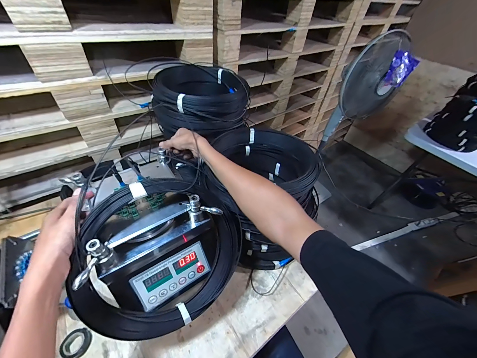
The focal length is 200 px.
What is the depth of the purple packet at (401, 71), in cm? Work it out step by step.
Endpoints: (410, 53), (386, 82)
Physical size ≈ 17.4 cm
Size in the image = √((410 − 386)² + (82 − 53)²) = 38 px
Distance = focal length × physical size ÷ size in the image = 200 × 17.4 ÷ 38 = 91.6 cm
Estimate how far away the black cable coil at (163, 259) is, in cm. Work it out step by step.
Endpoints: (70, 259), (238, 259)
Physical size ≈ 33.7 cm
Size in the image = 238 − 70 = 168 px
Distance = focal length × physical size ÷ size in the image = 200 × 33.7 ÷ 168 = 40.1 cm
